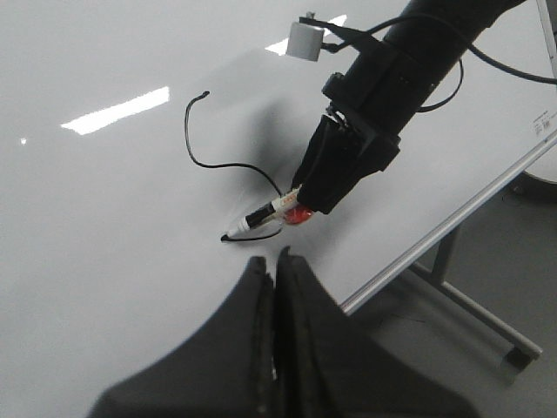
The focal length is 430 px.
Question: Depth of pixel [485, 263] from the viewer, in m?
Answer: 1.498 metres.

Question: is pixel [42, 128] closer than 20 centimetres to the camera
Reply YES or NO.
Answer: NO.

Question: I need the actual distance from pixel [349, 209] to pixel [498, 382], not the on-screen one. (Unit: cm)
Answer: 104.2 centimetres.

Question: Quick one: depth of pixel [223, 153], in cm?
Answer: 39.2 centimetres.

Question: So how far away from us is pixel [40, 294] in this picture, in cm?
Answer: 31.5 centimetres.

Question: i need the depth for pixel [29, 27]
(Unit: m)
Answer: 0.308 metres.

